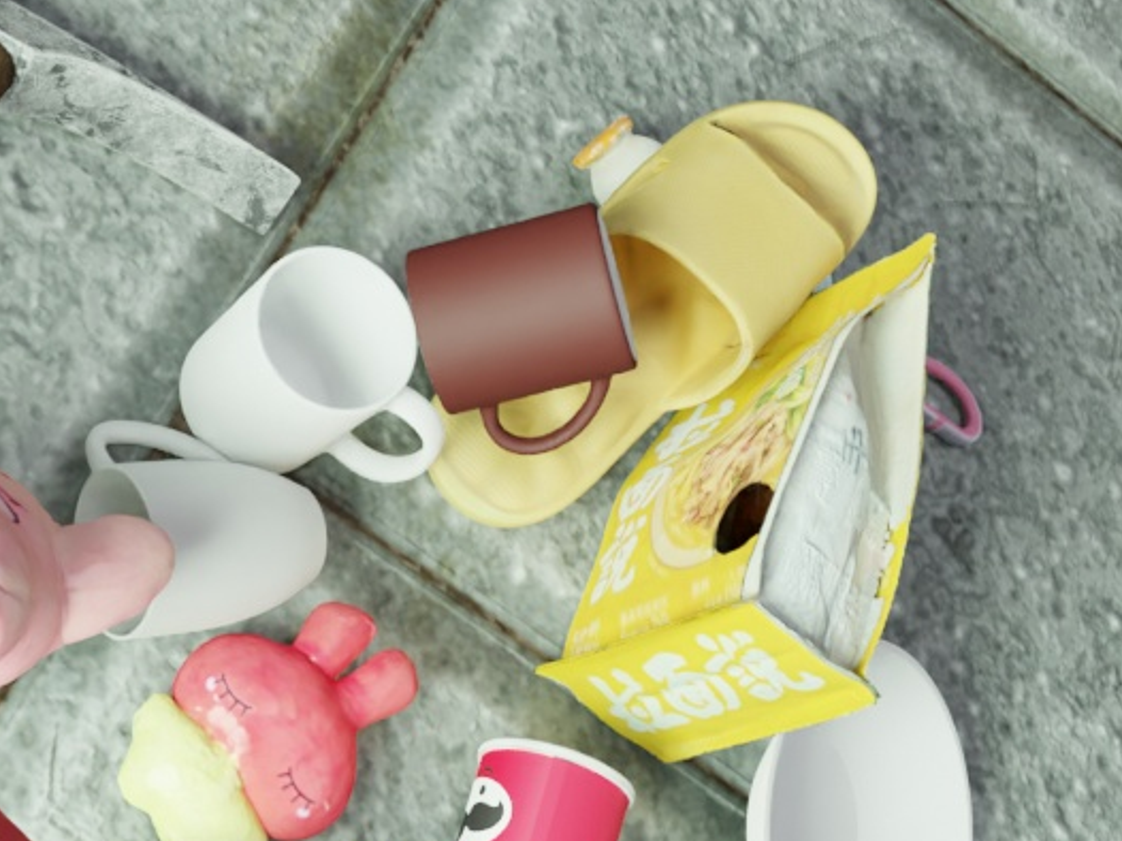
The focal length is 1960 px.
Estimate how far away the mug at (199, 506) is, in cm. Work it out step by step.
Opposite edges: (75, 520), (326, 520)
Real size ≈ 10.5 cm
Size in the image = 326 − 75 = 251 px
Distance = focal length × real size / size in the image = 1960 × 10.5 / 251 = 82.0 cm
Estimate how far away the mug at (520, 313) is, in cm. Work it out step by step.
Opposite edges: (495, 227), (555, 449)
Real size ≈ 9.9 cm
Size in the image = √((555 − 495)² + (449 − 227)²) = 230 px
Distance = focal length × real size / size in the image = 1960 × 9.9 / 230 = 84.4 cm
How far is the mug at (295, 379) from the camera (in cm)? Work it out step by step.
Opposite edges: (183, 416), (443, 416)
Real size ≈ 11.2 cm
Size in the image = 443 − 183 = 260 px
Distance = focal length × real size / size in the image = 1960 × 11.2 / 260 = 84.4 cm
